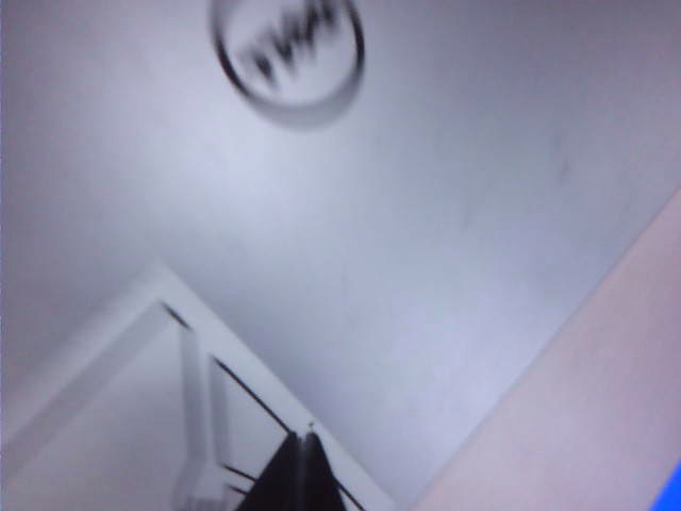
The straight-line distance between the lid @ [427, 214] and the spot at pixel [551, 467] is 91 mm.
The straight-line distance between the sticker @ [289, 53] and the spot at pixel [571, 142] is 87 mm.
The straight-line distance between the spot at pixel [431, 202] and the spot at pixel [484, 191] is 17 mm.
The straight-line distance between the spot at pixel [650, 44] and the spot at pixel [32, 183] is 178 mm.
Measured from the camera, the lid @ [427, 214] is 135 mm away.
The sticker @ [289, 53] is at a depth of 119 mm.
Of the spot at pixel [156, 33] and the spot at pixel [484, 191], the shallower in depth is the spot at pixel [156, 33].
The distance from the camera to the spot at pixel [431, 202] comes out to 135 mm.
